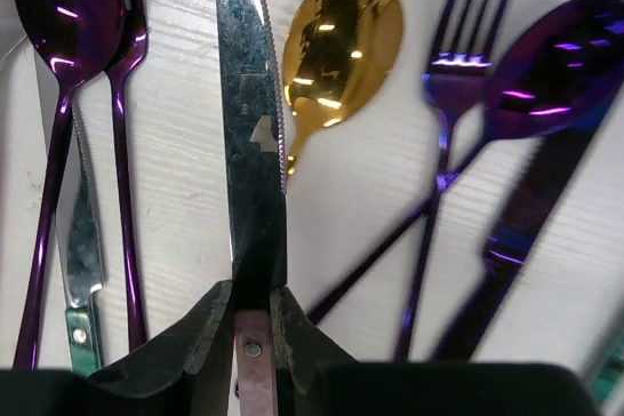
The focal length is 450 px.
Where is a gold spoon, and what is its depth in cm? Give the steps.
Position in the image: (344, 41)
Opposite edges: (284, 50), (373, 95)
Size in pixels = √((373 - 284)² + (95 - 50)²) = 100 px
True size ≈ 3.5 cm
Depth = focal length · true size / size in pixels = 450 · 3.5 / 100 = 15.8 cm
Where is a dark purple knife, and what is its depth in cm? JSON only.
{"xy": [534, 198], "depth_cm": 17.8}
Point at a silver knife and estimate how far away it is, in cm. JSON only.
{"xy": [77, 230], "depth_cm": 18.8}
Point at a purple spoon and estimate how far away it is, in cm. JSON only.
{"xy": [70, 1], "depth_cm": 14.5}
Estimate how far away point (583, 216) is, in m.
0.181
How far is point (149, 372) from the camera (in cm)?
7.5
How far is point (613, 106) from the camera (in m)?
0.169
